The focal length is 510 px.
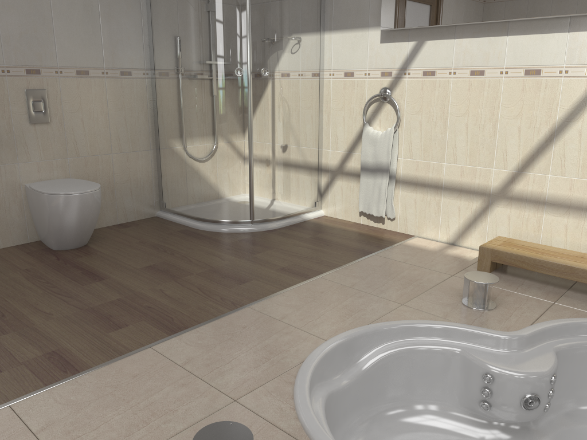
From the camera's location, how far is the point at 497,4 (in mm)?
2673

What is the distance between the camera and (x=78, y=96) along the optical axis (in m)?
3.26

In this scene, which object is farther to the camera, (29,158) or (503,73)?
(29,158)

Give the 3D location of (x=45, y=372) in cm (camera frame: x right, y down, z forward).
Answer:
(-86, 53, 177)

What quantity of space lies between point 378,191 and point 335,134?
22.1 inches

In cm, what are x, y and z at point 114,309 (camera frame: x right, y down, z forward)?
(-80, 40, 226)

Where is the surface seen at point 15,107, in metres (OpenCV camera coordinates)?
(-1.64, -0.66, 3.00)

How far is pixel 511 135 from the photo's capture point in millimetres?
2831

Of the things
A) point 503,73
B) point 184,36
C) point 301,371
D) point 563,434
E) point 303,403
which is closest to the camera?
point 303,403

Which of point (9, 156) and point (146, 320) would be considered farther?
point (9, 156)

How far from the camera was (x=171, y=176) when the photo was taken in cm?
367

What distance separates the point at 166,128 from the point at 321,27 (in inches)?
50.9

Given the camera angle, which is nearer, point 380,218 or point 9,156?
point 9,156

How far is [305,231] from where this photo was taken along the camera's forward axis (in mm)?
3473

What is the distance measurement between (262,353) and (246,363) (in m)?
0.09

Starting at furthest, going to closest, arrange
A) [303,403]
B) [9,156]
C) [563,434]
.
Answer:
[9,156] → [563,434] → [303,403]

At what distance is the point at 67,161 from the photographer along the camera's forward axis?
3282 mm

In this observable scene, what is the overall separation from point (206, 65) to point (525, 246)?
7.14ft

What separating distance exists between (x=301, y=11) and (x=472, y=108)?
1.29 meters

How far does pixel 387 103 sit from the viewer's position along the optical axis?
333cm

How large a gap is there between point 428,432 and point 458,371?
276mm

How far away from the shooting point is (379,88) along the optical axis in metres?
3.35

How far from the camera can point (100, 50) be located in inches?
130
